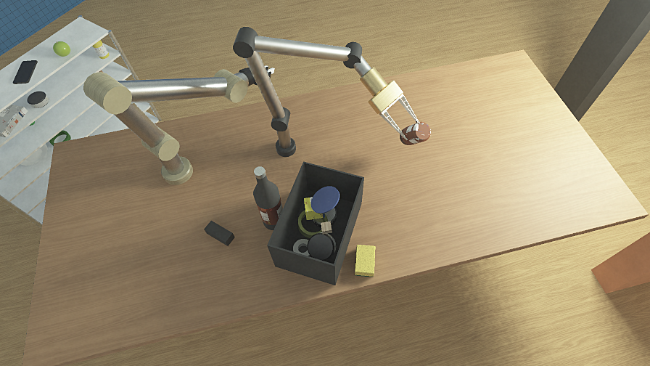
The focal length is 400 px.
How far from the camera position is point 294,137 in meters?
1.54

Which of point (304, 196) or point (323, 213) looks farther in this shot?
point (304, 196)

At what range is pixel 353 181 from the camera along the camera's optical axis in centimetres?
126.5

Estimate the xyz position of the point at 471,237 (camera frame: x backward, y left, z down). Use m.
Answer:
(-1.304, -0.478, 0.176)

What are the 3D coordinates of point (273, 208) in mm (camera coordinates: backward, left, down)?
(-1217, 157, 78)

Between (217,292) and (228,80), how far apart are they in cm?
67.3

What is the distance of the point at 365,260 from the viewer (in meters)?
1.24

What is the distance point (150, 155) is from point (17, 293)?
3.887ft

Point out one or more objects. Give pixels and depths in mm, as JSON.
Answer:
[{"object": "jar", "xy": [416, 133], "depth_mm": 1279}, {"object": "coaster", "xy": [325, 200], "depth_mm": 1228}, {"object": "can", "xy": [321, 246], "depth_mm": 1211}, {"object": "block", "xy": [219, 233], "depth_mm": 1299}]

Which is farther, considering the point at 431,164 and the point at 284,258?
the point at 431,164

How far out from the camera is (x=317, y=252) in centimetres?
121.3

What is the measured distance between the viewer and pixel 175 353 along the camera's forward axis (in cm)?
182.1

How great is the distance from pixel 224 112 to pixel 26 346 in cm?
99.6

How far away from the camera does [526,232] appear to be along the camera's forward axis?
130.8cm

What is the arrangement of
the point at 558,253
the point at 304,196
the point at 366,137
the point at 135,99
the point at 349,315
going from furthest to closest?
1. the point at 558,253
2. the point at 349,315
3. the point at 366,137
4. the point at 304,196
5. the point at 135,99

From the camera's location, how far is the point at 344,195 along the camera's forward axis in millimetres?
1362

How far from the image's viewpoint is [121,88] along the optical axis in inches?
41.10

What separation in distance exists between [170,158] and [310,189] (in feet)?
1.56
